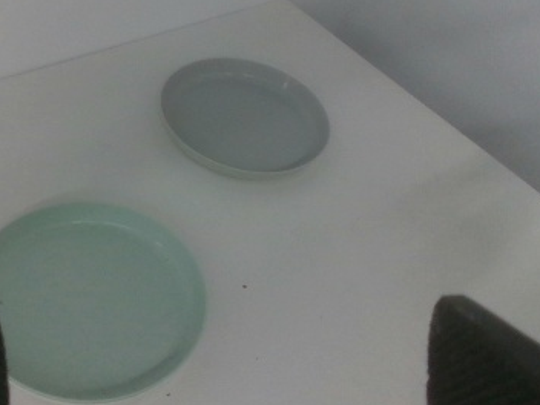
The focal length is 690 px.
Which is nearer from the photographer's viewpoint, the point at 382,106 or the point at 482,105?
the point at 382,106

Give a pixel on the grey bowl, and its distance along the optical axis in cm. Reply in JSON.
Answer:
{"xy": [246, 117], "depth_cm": 73.7}

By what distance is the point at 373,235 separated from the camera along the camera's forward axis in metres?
0.671

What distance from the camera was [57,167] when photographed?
63.7 centimetres

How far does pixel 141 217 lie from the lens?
607 mm

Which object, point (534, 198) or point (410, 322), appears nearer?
point (410, 322)

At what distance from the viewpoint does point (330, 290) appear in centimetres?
61.6

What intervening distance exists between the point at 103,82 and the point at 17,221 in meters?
0.222

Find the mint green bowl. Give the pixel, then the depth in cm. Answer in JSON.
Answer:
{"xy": [86, 299], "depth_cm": 55.0}

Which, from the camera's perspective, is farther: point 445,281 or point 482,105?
point 482,105

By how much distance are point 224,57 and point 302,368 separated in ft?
1.226

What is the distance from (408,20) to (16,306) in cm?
68.6

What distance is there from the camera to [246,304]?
0.586 m

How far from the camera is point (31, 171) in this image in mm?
629

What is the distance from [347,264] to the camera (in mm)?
641

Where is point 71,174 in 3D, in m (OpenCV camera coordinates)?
(-0.186, -0.026, 0.637)

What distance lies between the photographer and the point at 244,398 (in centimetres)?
53.1

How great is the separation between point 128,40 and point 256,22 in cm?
17.4

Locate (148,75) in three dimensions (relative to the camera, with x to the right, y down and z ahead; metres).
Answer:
(-0.134, -0.140, 0.753)
